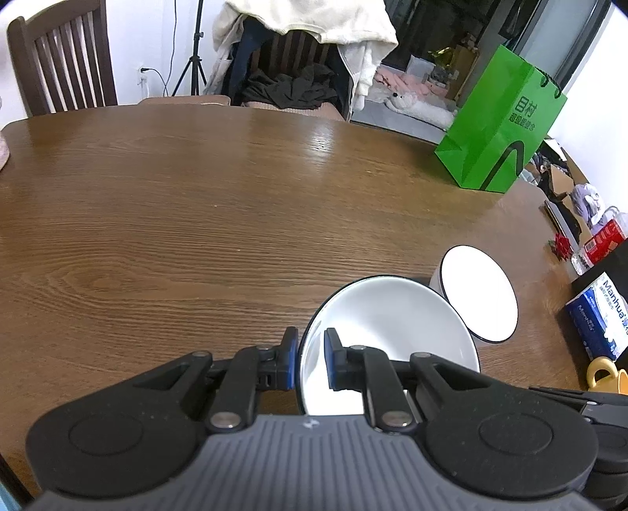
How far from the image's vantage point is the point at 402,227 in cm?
37.5

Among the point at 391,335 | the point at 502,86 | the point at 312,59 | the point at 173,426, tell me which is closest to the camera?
the point at 173,426

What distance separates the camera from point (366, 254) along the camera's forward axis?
0.332 meters

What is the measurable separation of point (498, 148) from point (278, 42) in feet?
2.972

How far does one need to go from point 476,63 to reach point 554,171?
1965 mm

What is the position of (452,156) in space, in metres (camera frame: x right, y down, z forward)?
(0.264, -0.200, 0.486)

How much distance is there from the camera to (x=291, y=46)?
90.3cm

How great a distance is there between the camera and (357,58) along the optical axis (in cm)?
94.3

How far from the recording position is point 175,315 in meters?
0.240

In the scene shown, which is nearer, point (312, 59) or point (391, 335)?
point (391, 335)

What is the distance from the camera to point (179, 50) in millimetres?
1077

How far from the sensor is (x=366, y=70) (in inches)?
39.25

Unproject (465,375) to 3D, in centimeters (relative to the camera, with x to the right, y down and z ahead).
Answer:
(4.7, 3.5, 7.7)

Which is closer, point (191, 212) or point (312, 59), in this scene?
point (191, 212)

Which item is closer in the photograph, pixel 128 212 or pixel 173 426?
pixel 173 426

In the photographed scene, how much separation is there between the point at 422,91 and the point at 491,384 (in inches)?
134.65

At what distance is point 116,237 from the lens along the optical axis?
261mm

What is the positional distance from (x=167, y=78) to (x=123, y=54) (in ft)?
1.312

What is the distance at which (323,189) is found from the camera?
37.4 cm

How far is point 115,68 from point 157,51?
1.365 ft

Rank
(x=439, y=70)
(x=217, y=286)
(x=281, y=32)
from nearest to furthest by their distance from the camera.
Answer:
1. (x=217, y=286)
2. (x=281, y=32)
3. (x=439, y=70)

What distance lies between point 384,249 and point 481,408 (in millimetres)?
295

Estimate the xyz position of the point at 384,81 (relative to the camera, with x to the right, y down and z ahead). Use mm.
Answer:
(745, -1856, 2557)
